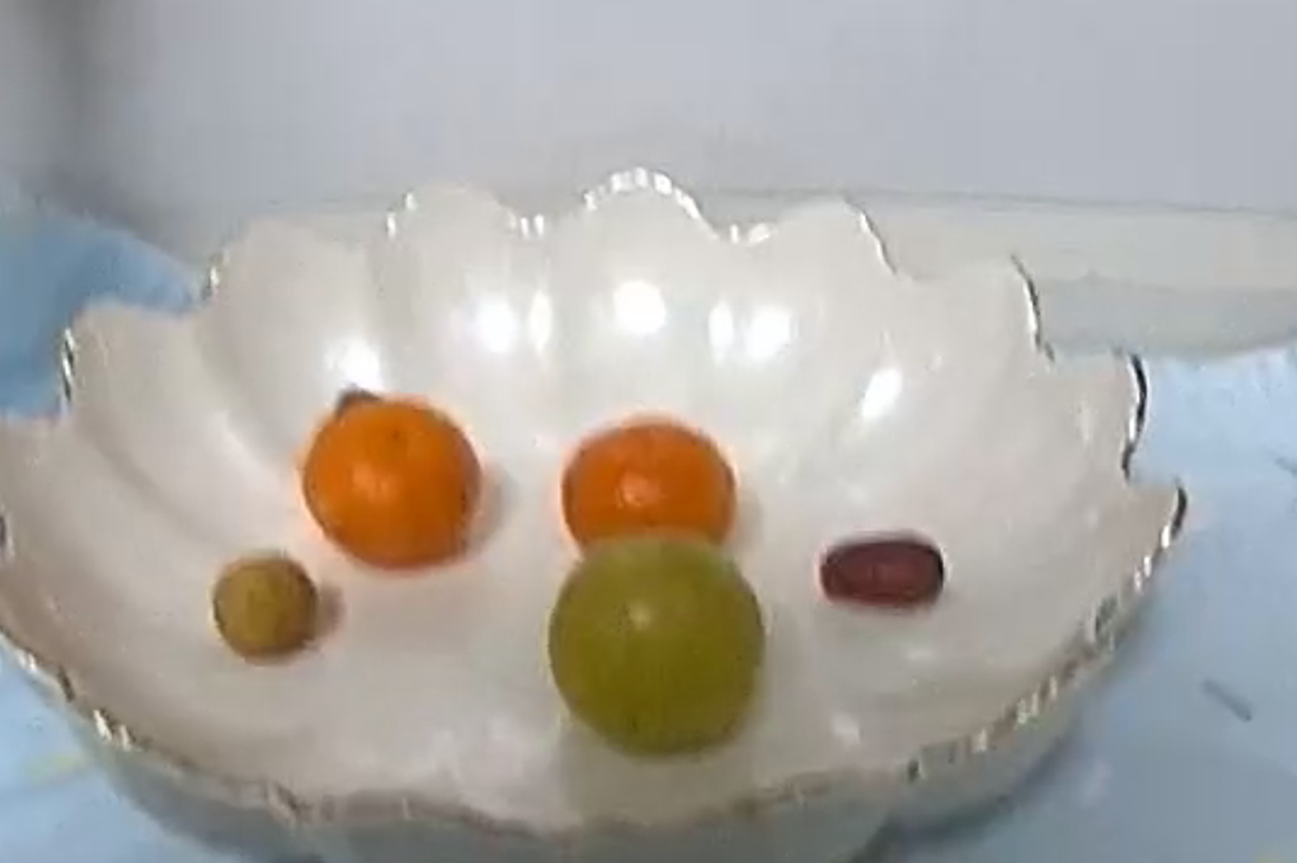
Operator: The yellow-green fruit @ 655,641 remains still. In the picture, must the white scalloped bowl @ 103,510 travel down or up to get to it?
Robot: down
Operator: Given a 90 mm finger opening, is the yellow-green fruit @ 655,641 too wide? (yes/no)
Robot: no
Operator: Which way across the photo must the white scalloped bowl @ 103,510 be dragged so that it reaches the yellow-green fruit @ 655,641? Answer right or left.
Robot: right
